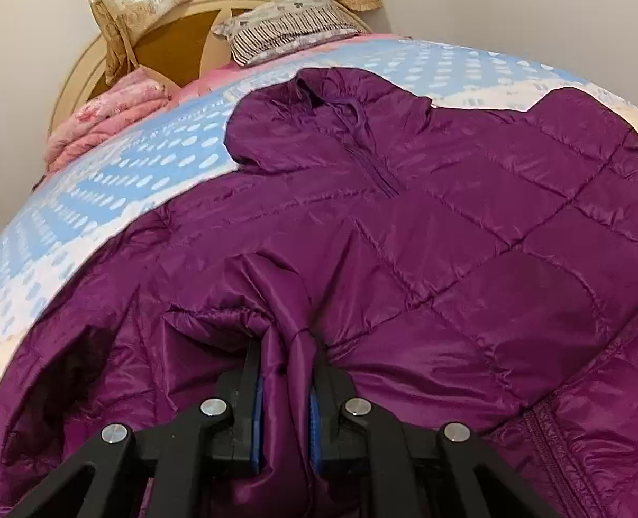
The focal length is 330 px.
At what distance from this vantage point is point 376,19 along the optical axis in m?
1.397

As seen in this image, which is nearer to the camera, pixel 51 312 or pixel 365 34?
pixel 51 312

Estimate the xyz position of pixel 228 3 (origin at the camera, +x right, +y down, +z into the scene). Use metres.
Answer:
(-0.383, -1.217, 1.150)

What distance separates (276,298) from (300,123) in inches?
10.11

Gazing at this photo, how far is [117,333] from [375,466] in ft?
0.542

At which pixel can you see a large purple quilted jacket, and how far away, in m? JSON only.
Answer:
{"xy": [462, 223], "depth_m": 0.173}

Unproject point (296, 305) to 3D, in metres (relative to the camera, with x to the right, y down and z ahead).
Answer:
(-0.009, 0.019, 0.130)

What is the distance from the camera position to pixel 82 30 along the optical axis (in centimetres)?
99.1

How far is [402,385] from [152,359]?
0.125m

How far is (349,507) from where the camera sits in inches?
3.28

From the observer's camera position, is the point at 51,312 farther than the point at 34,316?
No

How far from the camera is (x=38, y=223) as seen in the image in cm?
50.6

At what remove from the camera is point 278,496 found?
0.072 metres

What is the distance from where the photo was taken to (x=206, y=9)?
1136mm

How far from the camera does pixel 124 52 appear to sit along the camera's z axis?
3.656 feet

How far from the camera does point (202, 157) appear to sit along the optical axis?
0.431m

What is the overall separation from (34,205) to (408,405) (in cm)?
105.0

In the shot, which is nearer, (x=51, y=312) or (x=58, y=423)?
(x=58, y=423)
